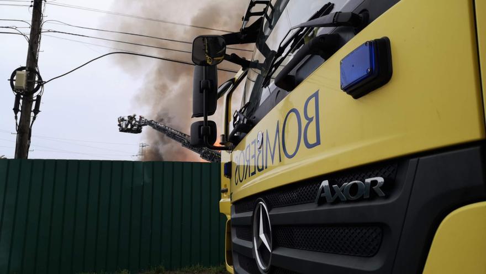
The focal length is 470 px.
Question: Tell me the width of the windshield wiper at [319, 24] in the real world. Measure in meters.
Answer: 0.042

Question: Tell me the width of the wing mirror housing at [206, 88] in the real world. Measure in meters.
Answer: 0.233

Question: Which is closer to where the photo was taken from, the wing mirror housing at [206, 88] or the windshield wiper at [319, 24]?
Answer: windshield wiper

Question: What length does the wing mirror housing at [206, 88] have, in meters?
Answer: 0.779

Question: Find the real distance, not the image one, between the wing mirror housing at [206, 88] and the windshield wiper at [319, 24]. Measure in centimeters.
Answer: 139.3

